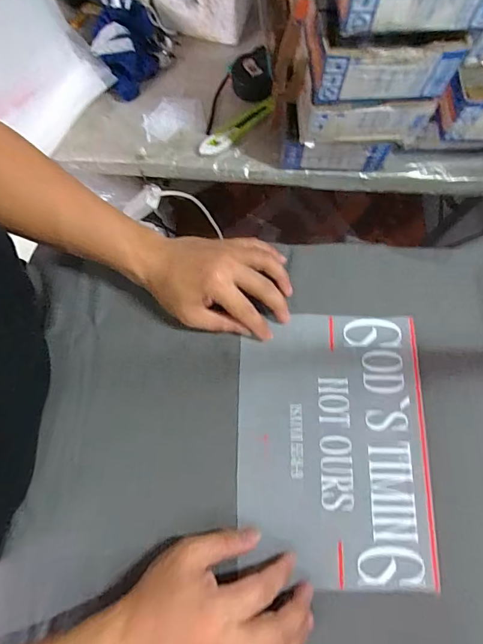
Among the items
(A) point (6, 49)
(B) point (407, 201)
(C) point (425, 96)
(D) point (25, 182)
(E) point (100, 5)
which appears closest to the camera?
(D) point (25, 182)

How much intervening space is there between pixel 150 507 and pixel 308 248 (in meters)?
0.310

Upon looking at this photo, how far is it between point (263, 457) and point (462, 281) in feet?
0.936

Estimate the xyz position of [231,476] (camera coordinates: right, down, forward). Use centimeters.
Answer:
(-0.8, 14.5, 41.9)

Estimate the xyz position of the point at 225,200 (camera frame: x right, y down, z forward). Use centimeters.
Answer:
(-5.7, -48.0, 151.5)

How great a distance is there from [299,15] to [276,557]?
0.603 m

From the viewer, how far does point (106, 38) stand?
0.604 metres

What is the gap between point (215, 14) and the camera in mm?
615

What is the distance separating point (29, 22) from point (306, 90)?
1.320ft

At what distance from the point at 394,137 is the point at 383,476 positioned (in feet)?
1.373

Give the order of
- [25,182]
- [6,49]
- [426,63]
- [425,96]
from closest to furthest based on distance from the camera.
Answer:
[25,182] < [426,63] < [425,96] < [6,49]

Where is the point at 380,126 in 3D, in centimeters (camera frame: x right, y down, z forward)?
(18.2, -25.8, 49.5)

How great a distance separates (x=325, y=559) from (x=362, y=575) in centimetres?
3.6

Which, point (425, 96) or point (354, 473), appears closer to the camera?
point (354, 473)

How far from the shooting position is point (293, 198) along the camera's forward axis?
1.456 meters

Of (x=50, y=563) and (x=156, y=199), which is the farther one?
(x=156, y=199)

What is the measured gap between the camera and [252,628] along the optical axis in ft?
1.149

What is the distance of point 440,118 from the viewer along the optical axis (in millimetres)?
498

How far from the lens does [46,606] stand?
0.400 meters

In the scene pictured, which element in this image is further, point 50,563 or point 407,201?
point 407,201

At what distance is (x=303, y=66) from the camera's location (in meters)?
0.481

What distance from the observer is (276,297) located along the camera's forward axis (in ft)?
1.355

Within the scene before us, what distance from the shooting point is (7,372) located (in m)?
0.329
